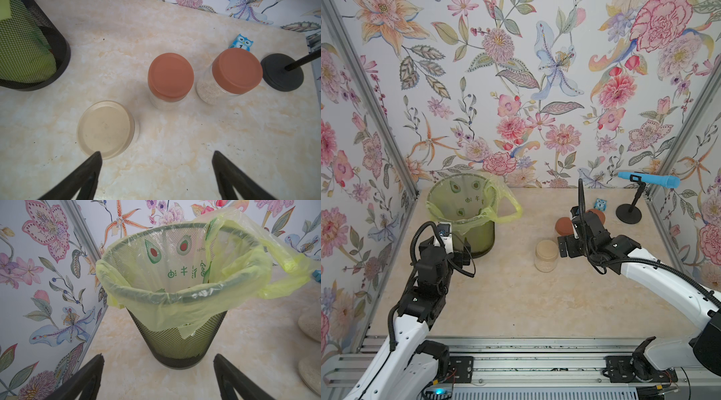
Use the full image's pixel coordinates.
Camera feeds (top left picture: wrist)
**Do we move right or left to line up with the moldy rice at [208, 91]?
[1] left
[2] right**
[2] right

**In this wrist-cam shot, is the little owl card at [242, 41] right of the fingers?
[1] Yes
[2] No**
[1] Yes

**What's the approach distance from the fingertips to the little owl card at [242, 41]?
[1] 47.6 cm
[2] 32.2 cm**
[2] 32.2 cm

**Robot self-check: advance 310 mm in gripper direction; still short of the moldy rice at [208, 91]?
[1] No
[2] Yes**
[1] No

